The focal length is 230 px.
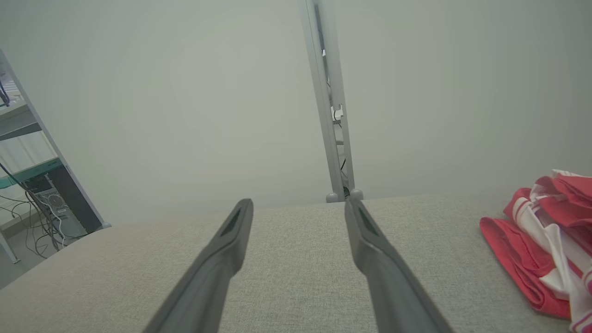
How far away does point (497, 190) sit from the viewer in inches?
13.90

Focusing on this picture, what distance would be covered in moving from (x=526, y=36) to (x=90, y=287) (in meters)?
0.957

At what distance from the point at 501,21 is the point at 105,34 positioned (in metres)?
1.023

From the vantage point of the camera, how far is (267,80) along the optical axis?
0.618 meters

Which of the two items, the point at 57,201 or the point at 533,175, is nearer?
the point at 533,175

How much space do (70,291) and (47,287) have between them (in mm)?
86

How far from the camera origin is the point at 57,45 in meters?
0.678

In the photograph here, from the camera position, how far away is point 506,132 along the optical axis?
1.788 feet

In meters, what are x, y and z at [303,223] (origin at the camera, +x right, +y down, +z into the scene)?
(0.014, 0.095, 0.374)

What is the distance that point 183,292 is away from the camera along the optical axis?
6.3cm

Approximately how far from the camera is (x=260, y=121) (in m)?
0.662

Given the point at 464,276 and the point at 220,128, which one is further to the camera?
the point at 220,128

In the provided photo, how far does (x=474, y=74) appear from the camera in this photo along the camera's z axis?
519 mm

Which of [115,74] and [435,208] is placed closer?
[435,208]

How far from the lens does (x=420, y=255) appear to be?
0.255 metres

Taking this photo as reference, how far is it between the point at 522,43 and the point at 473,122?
0.191 meters

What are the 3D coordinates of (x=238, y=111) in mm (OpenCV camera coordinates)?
(-162, -159, 662)
